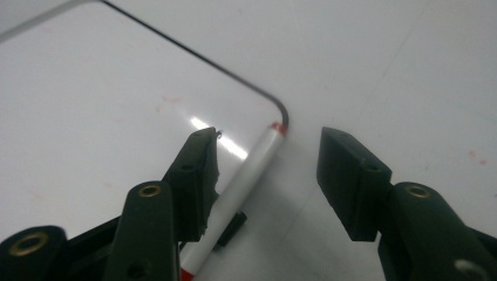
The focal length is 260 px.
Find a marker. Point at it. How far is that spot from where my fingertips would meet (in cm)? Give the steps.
Where the fingertips would meet: at (268, 155), depth ≈ 11.2 cm
Marker: at (196, 252), depth ≈ 10.8 cm
Ahead = object depth − fingertip depth = 10.8 − 11.2 = -0.4 cm
Right of the fingertips ≈ -3.1 cm
Down from the fingertips ≈ 4.1 cm
Straight-line distance = √(ahead² + right² + down²) = √((-0.4)² + (-3.1)² + 4.1²) = 5.2 cm
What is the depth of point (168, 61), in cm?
17.4
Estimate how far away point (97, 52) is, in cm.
17.9
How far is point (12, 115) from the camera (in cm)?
14.9
